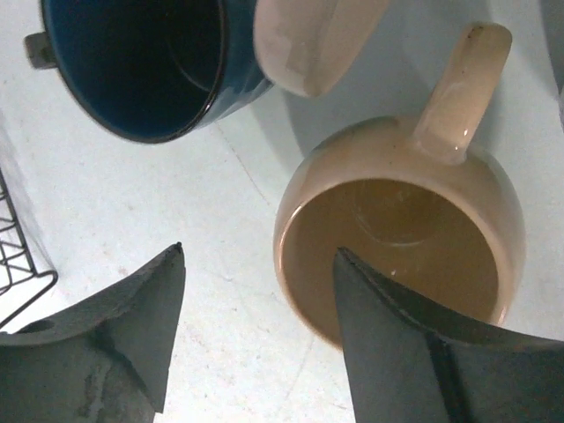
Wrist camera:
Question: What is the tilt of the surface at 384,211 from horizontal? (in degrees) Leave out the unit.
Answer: 7

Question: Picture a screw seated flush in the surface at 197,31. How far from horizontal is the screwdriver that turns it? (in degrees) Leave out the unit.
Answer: 86

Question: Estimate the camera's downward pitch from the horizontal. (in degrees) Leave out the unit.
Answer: 59

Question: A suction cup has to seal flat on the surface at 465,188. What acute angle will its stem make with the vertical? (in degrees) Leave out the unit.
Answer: 63

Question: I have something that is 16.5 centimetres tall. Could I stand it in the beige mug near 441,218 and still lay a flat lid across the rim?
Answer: nope

